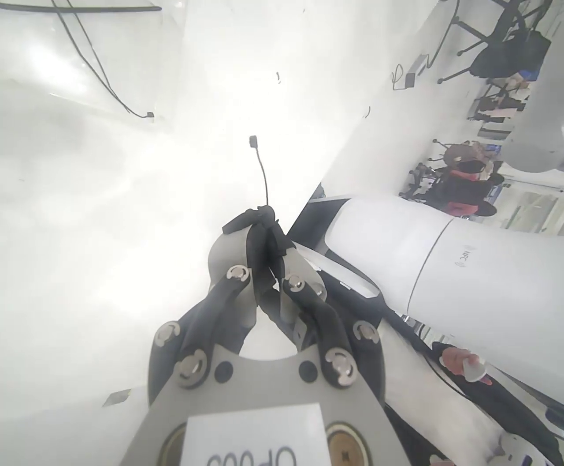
distance from camera to pixel (392, 217)?
=> It's about 394 mm away.
Find the distance between pixel (96, 378) and the camera.
=> Roughly 251 mm.
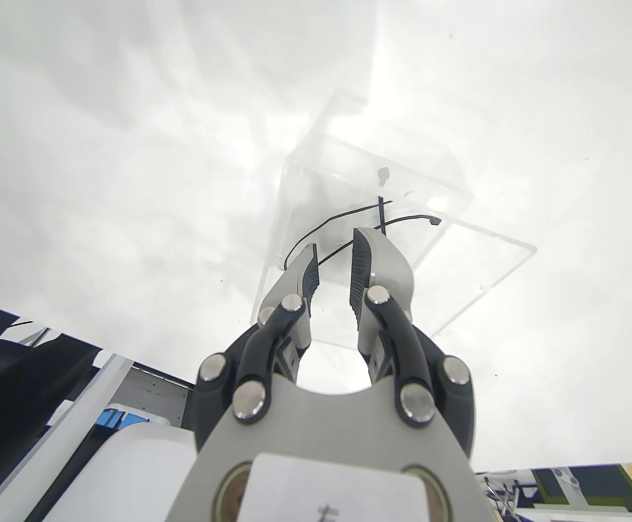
distance from camera to pixel (339, 207)?
=> It's about 122 mm away.
Find the distance between pixel (407, 300) and the camera.
=> Roughly 88 mm.
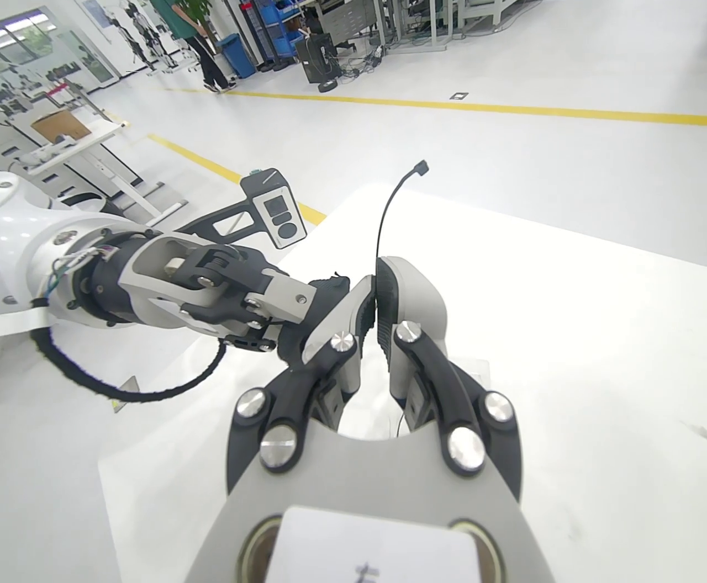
distance from camera to pixel (128, 73)?
=> It's about 5367 mm away.
Find the distance between pixel (325, 91) and the camera.
=> Roughly 3105 mm.
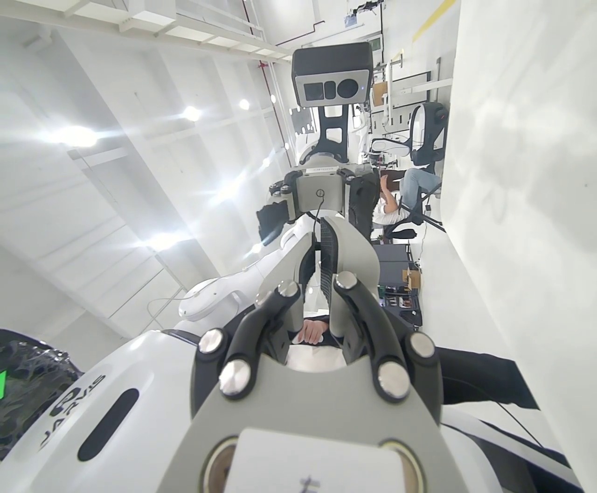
distance from camera to pixel (170, 164)?
=> It's about 3497 mm away.
Find the distance between pixel (208, 111) and the camera.
=> Roughly 4208 mm.
